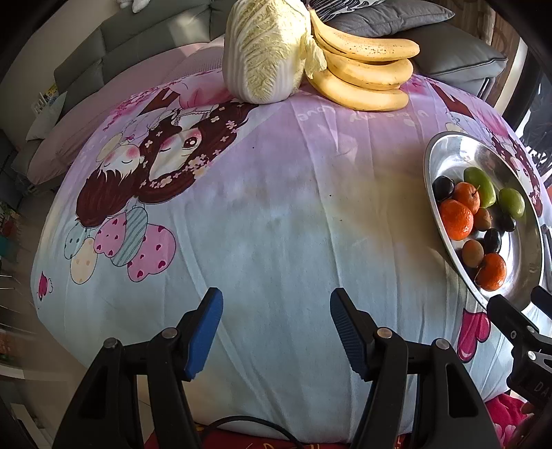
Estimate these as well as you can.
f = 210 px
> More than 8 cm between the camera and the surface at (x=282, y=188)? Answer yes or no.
Yes.
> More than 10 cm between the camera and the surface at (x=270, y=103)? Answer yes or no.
Yes.
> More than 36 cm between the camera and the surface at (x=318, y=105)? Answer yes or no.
No.
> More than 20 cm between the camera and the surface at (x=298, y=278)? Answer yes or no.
No.
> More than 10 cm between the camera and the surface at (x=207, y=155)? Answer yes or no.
Yes.
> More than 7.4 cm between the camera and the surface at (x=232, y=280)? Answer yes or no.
Yes.
